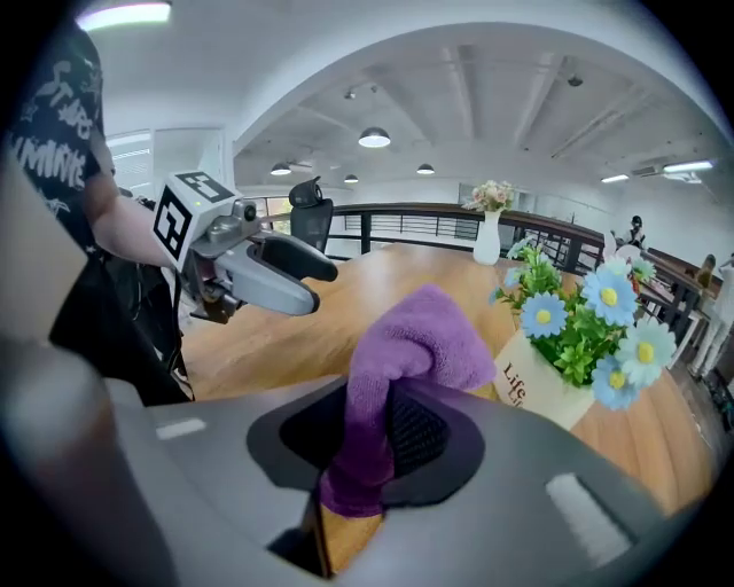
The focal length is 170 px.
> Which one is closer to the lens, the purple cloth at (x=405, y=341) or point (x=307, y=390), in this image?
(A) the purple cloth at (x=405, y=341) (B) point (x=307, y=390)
(B)
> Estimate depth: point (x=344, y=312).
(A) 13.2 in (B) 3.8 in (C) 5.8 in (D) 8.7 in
(A)
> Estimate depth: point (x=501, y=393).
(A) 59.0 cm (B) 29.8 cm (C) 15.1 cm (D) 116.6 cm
(C)
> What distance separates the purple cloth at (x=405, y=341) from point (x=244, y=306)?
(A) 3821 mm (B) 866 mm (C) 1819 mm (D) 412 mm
(D)
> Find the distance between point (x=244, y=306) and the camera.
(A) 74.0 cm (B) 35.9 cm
(B)
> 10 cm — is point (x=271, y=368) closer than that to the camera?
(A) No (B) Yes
(A)
